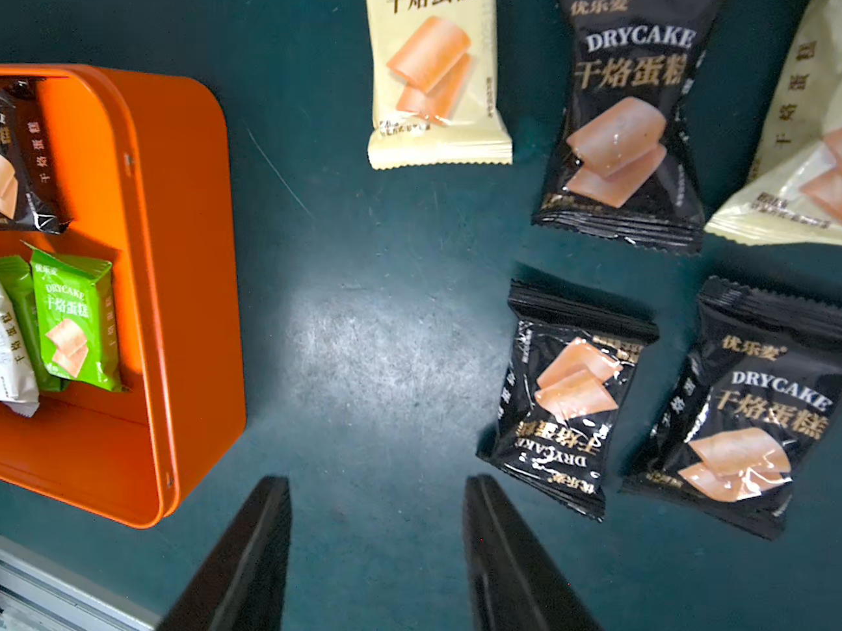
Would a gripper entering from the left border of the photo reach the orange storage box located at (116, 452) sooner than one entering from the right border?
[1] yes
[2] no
[1]
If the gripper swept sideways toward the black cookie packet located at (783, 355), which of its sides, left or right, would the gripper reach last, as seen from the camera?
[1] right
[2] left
[1]
